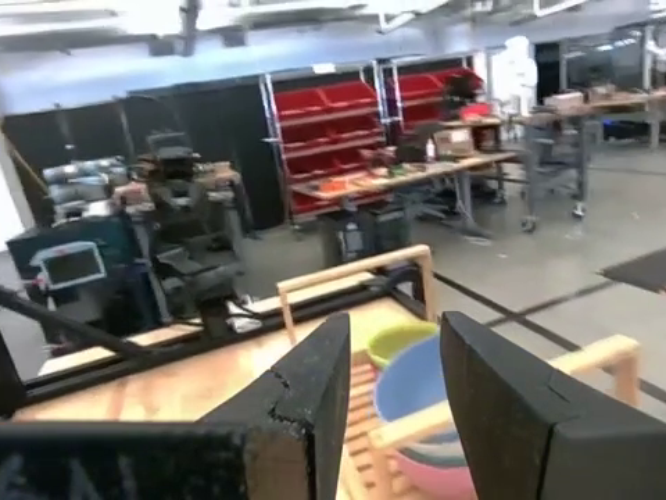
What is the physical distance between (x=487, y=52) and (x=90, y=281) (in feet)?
15.874

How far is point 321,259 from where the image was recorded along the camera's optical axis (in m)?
4.060

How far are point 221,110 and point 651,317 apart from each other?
3.981 meters

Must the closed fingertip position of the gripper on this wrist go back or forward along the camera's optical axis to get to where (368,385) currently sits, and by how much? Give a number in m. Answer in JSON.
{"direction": "forward", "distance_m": 0.561}

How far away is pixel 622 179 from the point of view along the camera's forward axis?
484.1 centimetres

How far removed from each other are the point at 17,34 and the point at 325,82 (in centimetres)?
300.0

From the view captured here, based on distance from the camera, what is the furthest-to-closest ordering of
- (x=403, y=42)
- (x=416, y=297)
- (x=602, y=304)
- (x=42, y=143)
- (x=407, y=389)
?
(x=403, y=42) > (x=42, y=143) > (x=602, y=304) > (x=416, y=297) > (x=407, y=389)

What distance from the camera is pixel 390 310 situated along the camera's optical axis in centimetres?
90.6

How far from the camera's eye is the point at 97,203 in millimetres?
2597

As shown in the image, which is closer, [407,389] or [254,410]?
[254,410]

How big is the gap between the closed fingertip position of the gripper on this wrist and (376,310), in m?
0.820

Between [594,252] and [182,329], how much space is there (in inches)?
122.43

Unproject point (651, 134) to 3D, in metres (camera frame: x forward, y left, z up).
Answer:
(5.940, -4.377, 1.593)

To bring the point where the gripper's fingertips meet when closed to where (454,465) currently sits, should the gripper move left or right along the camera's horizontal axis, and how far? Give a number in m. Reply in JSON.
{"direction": "right", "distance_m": 0.095}

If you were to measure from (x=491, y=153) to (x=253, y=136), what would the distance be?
233.8 cm

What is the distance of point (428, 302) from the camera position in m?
0.757

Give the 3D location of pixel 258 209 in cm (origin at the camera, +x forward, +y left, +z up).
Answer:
(478.4, 78.0, 43.2)

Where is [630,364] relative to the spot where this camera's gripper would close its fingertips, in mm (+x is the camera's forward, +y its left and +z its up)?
(257, -238, -78)

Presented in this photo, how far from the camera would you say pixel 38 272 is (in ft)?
8.307

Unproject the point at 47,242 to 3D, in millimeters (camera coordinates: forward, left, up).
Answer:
(2510, 1570, 42)

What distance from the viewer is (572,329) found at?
2253mm

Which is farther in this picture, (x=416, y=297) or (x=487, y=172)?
(x=487, y=172)

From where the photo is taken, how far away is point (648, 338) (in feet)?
6.733

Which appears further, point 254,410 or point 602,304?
point 602,304

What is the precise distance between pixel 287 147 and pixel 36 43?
8.780 ft

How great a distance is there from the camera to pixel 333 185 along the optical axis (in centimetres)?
351.5

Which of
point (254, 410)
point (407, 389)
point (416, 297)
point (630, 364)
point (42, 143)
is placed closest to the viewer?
point (254, 410)
